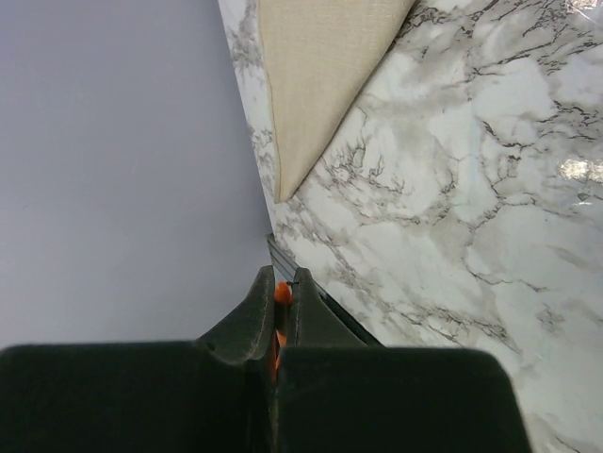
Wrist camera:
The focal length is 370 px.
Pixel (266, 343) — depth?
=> About 7.9cm
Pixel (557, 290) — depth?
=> About 18.8cm
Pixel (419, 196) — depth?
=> About 26.9cm
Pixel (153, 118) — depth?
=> About 63.8cm
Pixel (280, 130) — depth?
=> About 49.8cm
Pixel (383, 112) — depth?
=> About 27.8cm
